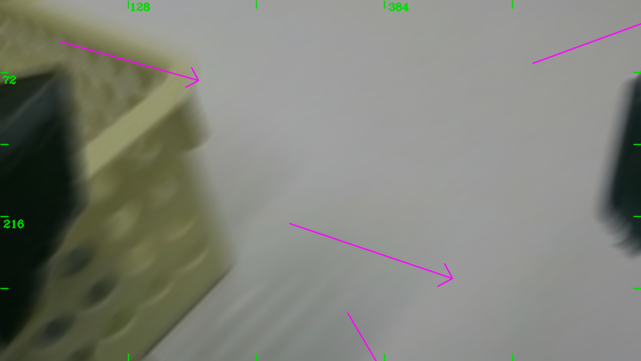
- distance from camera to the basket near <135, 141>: 6.1 in.
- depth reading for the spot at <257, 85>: 12.0 in.
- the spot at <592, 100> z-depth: 10.1 in.
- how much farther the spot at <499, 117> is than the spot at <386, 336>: 2.4 in.
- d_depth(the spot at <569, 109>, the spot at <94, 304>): 2.9 in.
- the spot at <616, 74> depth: 10.4 in.
